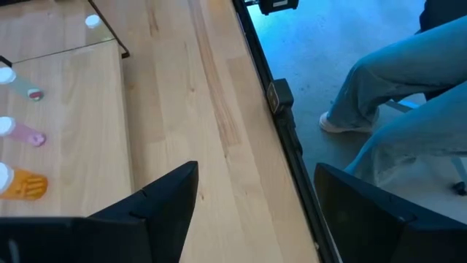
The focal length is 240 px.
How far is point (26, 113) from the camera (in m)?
0.396
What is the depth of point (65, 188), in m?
0.347
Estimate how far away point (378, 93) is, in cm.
82.1
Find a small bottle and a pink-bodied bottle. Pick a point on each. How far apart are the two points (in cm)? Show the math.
Small bottle: pixel (23, 185), depth ≈ 31.2 cm
Pink-bodied bottle: pixel (15, 131), depth ≈ 32.7 cm
Gap across the image ≈ 7.6 cm
Depth gap = 32.7 - 31.2 = 1.5 cm
Distance = √(gap across the image² + depth gap²) = √(7.6² + 1.5²) = 7.7 cm
